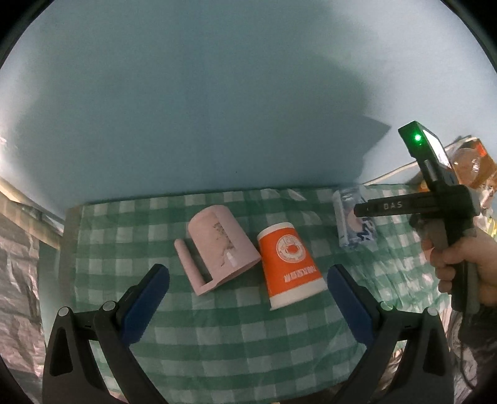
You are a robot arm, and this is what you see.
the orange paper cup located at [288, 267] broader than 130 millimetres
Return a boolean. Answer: False
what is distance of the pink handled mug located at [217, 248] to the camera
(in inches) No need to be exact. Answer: 9
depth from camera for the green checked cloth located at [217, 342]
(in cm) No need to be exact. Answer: 23
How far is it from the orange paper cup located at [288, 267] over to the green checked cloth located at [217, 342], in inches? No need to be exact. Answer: 6
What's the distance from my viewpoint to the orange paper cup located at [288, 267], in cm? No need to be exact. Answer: 22
